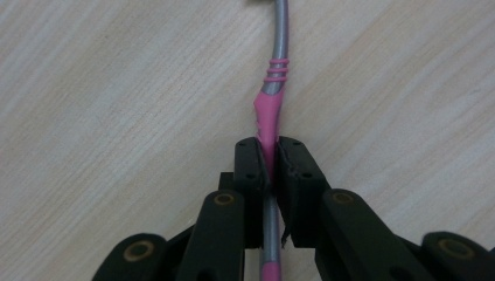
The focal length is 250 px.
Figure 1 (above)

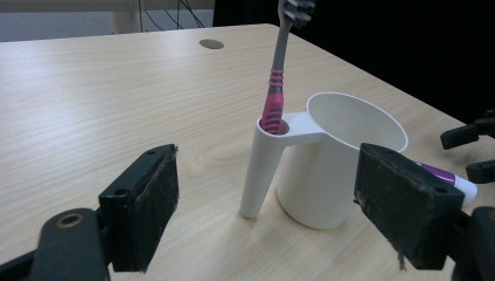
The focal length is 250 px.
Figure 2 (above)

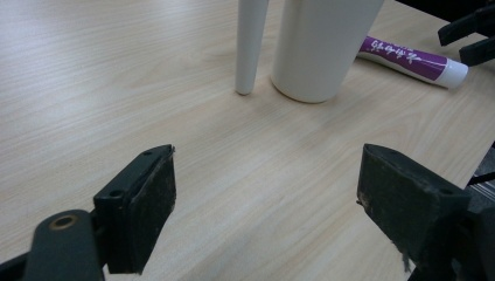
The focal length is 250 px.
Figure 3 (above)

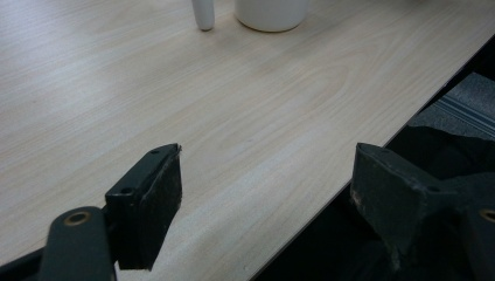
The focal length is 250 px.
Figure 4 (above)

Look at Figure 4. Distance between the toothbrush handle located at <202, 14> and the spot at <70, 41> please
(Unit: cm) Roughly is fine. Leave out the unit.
12
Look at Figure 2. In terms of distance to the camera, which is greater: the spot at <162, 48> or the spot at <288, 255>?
spot at <162, 48>
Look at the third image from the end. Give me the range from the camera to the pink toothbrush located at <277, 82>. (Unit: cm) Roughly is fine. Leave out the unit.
15
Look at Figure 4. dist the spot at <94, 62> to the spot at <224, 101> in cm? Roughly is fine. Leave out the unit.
12
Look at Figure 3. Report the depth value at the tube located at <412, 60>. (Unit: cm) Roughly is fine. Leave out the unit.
28
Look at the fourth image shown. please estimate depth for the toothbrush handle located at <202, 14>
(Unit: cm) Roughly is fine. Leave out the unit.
22
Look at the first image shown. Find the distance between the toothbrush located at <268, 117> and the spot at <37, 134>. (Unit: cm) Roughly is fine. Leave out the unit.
10
